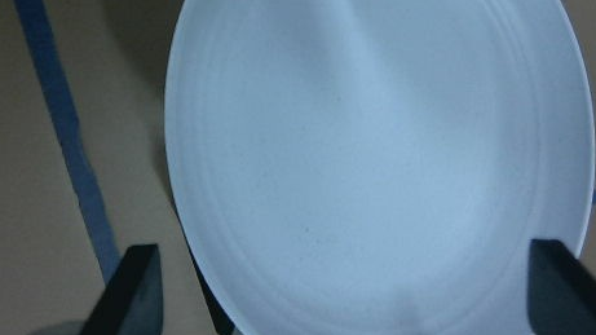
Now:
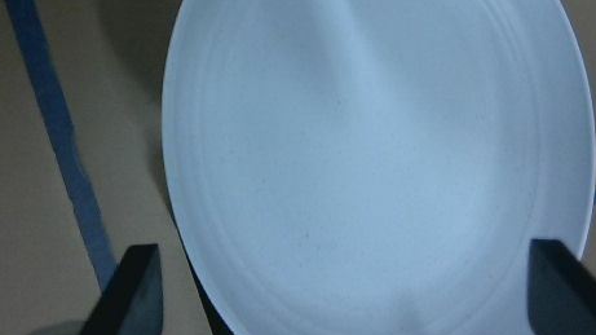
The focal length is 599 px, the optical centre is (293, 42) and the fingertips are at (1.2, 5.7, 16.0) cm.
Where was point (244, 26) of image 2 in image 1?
[246, 23]
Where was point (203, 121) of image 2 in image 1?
[201, 113]
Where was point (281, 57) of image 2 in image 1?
[280, 51]
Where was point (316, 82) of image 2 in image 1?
[316, 78]
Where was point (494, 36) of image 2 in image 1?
[494, 35]
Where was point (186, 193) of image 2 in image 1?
[189, 187]
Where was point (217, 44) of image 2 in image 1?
[219, 41]
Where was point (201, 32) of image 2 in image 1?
[203, 29]
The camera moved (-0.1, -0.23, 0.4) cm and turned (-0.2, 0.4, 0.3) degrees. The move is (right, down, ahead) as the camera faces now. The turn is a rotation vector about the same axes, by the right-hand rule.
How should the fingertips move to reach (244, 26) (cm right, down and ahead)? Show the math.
Same point in image 1: (246, 23)
Lens distortion: small
Corrected for the turn = (246, 23) rotated by (0.2, -0.4, -0.3) degrees = (242, 21)
Shift in y = 21 - 26 = -5 px, too small to triangulate
Estimated depth ≈ 22.2 cm
Right of the camera = (x - centre x) × depth / focal length = (244 - 293) × 22.2 / 599 = -1.8 cm
Down from the camera = (y - centre y) × depth / focal length = (26 - 42) × 22.2 / 599 = -0.6 cm
Offset = (right, down, depth) - fingertips = (-1.8, -0.6, 22.2) - (1.2, 5.7, 16.0) = (-3.0, -6.3, 6.2) cm
Is that point where the fingertips would close? no
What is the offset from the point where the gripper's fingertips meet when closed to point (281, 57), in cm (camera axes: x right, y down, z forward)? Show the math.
Same point in image 1: (280, 51)
Lens distortion: small
Corrected for the turn = (280, 51) rotated by (0.2, -0.4, -0.3) degrees = (276, 49)
Shift in y = 49 - 57 = -8 px, too small to triangulate
Estimated depth ≈ 23.4 cm
Right of the camera = (x - centre x) × depth / focal length = (281 - 293) × 23.4 / 599 = -0.5 cm
Down from the camera = (y - centre y) × depth / focal length = (57 - 42) × 23.4 / 599 = 0.6 cm
Offset = (right, down, depth) - fingertips = (-0.5, 0.6, 23.4) - (1.2, 5.7, 16.0) = (-1.7, -5.1, 7.4) cm
Is that point where the fingertips would close? no
